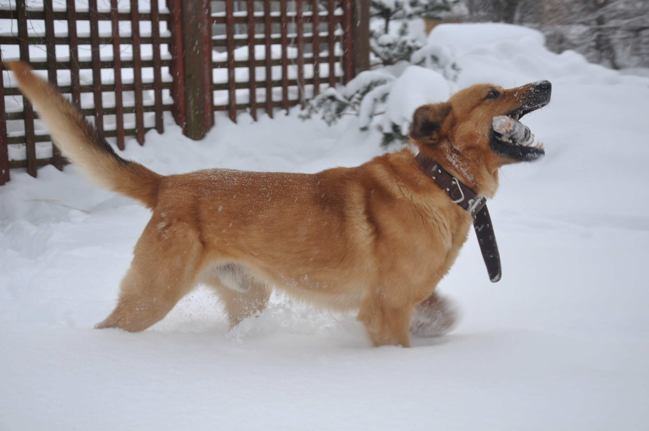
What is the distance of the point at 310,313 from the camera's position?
318 cm

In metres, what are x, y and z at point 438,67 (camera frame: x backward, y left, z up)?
(-7.09, -1.72, 2.22)

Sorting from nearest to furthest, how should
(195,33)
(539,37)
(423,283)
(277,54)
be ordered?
(423,283)
(195,33)
(277,54)
(539,37)

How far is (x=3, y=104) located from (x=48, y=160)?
0.76m

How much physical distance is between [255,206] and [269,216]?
0.09m

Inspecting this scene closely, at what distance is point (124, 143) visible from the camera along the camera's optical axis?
244 inches

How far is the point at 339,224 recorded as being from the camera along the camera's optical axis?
8.32 ft

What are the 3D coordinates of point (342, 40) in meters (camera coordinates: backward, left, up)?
(-7.82, -0.30, 2.89)

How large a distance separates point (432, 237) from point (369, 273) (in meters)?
0.38

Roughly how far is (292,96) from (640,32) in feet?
22.1

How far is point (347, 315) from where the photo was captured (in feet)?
10.1

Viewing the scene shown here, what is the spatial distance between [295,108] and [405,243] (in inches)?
216

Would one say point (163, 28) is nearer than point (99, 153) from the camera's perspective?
No

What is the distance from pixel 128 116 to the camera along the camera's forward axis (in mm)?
6965

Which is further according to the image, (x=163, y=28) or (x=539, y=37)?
(x=539, y=37)

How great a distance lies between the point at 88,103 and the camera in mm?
6438

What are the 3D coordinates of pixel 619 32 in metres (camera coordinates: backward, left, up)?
(-9.22, -5.75, 3.58)

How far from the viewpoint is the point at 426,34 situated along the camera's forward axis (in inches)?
372

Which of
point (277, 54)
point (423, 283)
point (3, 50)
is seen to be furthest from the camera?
point (277, 54)

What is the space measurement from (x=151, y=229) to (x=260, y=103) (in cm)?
510

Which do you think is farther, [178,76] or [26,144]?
[178,76]

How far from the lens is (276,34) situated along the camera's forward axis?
7.45m

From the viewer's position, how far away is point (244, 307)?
117 inches
